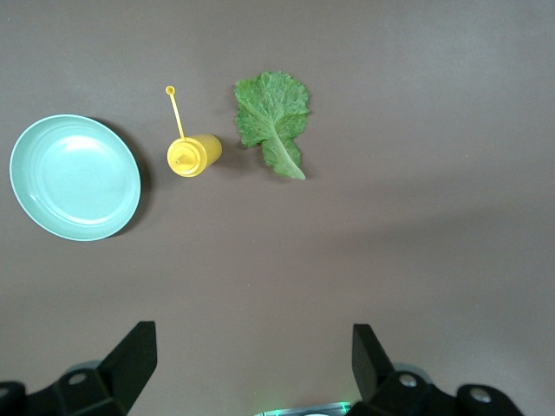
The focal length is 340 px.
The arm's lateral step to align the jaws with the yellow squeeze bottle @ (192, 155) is 0.087 meters left.
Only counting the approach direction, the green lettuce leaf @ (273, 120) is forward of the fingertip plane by 0.361 meters.
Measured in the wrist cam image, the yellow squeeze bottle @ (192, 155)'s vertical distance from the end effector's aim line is 0.095 meters up.
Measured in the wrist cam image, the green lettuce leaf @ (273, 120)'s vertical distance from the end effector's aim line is 0.154 meters up.
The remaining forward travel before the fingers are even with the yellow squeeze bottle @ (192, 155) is 0.238 meters.
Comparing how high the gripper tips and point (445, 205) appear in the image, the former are lower.
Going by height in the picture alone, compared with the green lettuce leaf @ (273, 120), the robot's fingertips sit lower.
